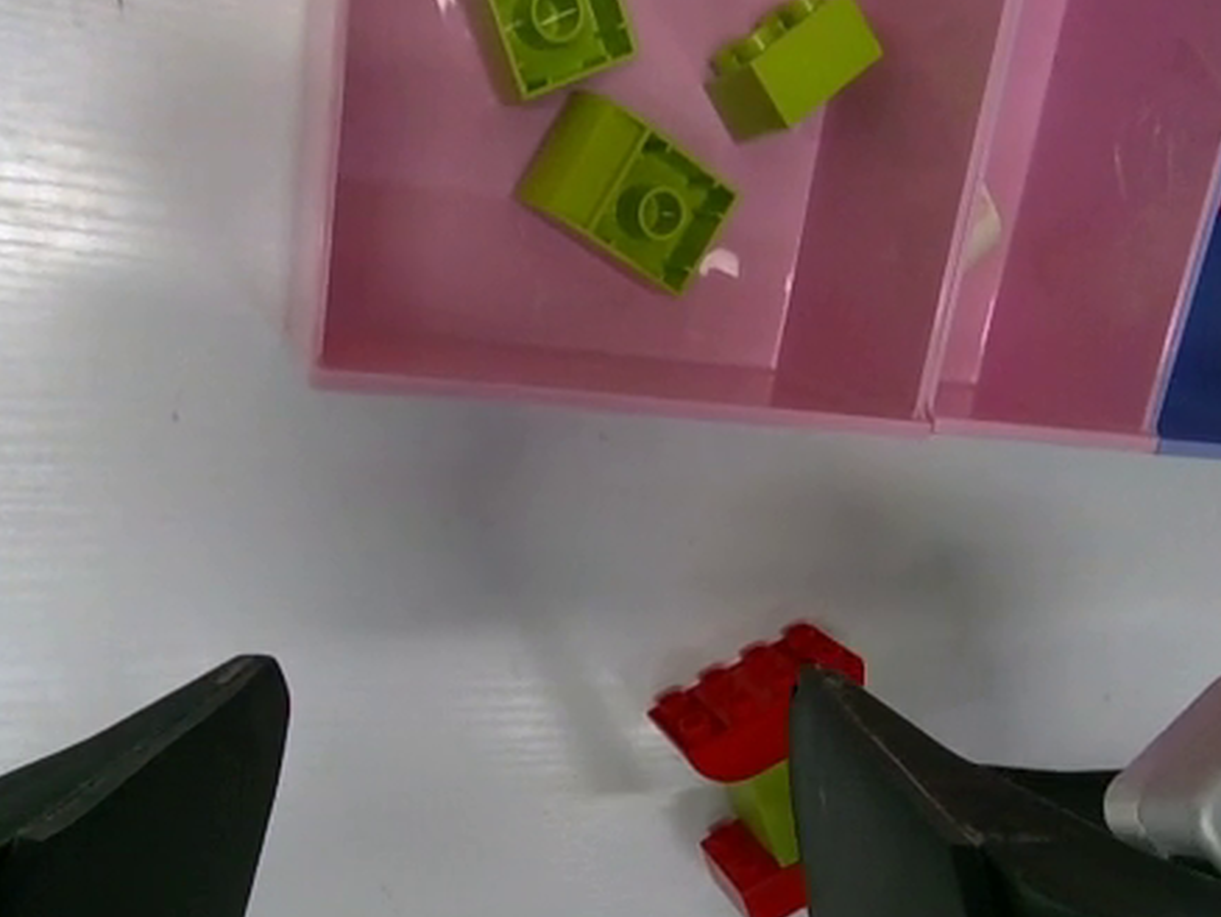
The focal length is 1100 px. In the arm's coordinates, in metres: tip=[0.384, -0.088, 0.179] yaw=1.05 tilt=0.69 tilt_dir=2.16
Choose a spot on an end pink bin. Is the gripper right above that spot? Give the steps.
End pink bin: pixel (413, 246)
Where the gripper would land: (341, 468)
Error right in the picture ≈ 0.020 m
Error up in the picture ≈ 0.059 m
Picture right, in the arm's axes = (cos(yaw), sin(yaw)) = (cos(1.05), sin(1.05)) = (0.498, 0.867)
Picture up, in the arm's axes = (-sin(yaw), cos(yaw)) = (-0.867, 0.498)
Move = error right × picture right + error up × picture up = 0.020 × (0.498, 0.867) + 0.059 × (-0.867, 0.498) = (-0.041, 0.047) m
Goal = tip + move = (0.384, -0.088) + (-0.041, 0.047) = (0.343, -0.041) m
Distance to move = √((-0.041)² + 0.047²) = 0.062 m
Lined up (within 0.02 m)? 0.062 ≥ 0.02, so no
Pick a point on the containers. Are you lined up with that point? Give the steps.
Containers: pixel (1069, 218)
Where the gripper would land: (341, 468)
Error right in the picture ≈ 0.210 m
Error up in the picture ≈ 0.068 m
Picture right, in the arm's axes = (cos(yaw), sin(yaw)) = (cos(1.05), sin(1.05)) = (0.498, 0.867)
Picture up, in the arm's axes = (-sin(yaw), cos(yaw)) = (-0.867, 0.498)
Move = error right × picture right + error up × picture up = 0.210 × (0.498, 0.867) + 0.068 × (-0.867, 0.498) = (0.046, 0.216) m
Goal = tip + move = (0.384, -0.088) + (0.046, 0.216) = (0.430, 0.128) m
Distance to move = √(0.046² + 0.216²) = 0.221 m
Lined up (within 0.02 m)? 0.221 ≥ 0.02, so no
